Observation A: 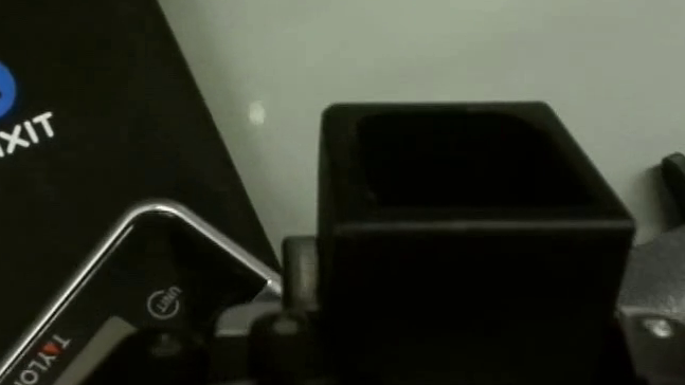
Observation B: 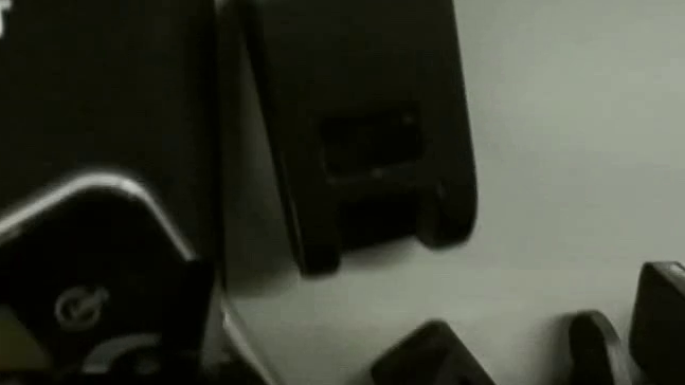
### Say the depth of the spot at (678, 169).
25.1 centimetres.

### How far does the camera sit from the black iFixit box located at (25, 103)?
17.5 centimetres.

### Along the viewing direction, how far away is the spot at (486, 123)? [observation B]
23.4 centimetres.

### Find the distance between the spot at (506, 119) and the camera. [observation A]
15.3 centimetres.

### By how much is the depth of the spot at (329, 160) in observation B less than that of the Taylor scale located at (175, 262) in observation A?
7.6 centimetres.

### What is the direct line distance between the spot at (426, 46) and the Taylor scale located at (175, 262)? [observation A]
11.8 centimetres.

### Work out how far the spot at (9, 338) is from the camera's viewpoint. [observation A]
26.8 centimetres.

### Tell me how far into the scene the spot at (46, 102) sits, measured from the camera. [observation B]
17.6 centimetres.

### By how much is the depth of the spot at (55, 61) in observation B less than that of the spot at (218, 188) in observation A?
9.2 centimetres.

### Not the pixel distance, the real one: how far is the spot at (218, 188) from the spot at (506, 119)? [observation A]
13.6 centimetres.

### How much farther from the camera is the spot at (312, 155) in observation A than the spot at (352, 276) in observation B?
5.1 centimetres.

